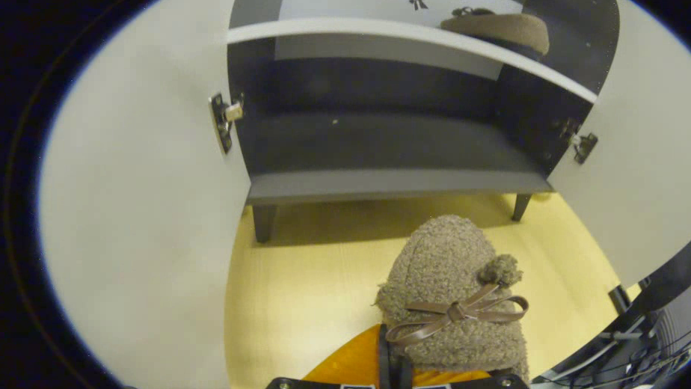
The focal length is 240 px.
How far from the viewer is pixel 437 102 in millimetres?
509

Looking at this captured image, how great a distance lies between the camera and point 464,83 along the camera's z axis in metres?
0.461

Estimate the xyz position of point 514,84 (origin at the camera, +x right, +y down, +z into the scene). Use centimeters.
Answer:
(38.4, -31.7, 40.9)

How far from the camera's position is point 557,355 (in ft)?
0.664

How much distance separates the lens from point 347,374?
7.8 centimetres

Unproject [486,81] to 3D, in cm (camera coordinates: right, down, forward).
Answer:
(32.7, -32.6, 45.1)

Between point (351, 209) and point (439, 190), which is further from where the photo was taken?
point (351, 209)

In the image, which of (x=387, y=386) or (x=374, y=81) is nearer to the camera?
(x=387, y=386)

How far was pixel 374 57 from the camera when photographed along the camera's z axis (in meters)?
0.415

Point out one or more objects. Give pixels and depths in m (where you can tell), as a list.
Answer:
- light wooden bench [298, 296]: 0.345 m
- small pompom [501, 271]

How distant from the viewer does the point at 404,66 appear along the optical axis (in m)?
0.436

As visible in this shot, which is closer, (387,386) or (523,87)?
(387,386)

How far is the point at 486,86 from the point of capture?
1.516 ft

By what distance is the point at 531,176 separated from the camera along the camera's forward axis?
1.203 feet

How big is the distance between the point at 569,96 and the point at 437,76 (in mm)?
296

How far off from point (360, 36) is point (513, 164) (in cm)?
42.3

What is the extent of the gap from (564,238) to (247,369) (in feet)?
2.480

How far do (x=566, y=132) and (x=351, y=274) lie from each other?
1.675ft
